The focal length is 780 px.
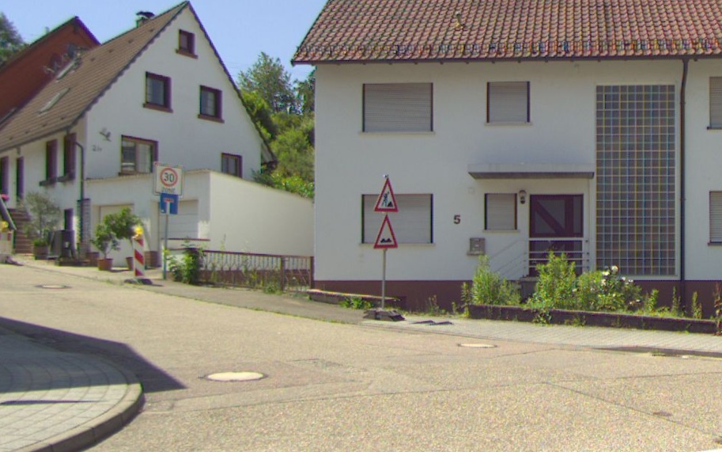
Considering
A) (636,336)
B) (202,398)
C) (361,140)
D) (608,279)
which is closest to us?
(202,398)

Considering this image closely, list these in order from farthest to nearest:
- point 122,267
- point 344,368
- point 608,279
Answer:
point 122,267 > point 608,279 > point 344,368

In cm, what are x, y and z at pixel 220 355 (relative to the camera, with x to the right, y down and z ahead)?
(-175, 161, 1060)

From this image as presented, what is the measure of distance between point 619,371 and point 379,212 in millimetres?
11463

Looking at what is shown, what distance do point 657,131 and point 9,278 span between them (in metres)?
16.4

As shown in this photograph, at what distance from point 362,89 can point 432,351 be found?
1056cm

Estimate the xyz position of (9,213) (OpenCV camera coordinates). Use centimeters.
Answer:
(-1370, -41, 3496)

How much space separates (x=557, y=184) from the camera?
62.6ft

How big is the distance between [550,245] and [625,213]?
2281 mm

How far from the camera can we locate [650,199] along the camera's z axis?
61.2ft

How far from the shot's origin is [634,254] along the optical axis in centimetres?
1860

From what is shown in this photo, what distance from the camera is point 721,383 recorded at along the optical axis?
27.2 ft

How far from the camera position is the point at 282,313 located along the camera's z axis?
54.5 feet

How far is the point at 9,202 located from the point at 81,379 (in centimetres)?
3118

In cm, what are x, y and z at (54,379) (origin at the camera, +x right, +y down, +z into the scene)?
(-279, 140, 802)

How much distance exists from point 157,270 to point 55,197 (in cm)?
894

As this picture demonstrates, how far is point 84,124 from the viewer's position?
99.6 ft

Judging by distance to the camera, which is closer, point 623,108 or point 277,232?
point 623,108

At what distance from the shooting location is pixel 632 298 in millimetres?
17093

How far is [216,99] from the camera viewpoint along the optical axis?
115 ft

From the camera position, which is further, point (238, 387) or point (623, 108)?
point (623, 108)

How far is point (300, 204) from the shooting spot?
29342 mm

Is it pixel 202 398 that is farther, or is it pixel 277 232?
pixel 277 232
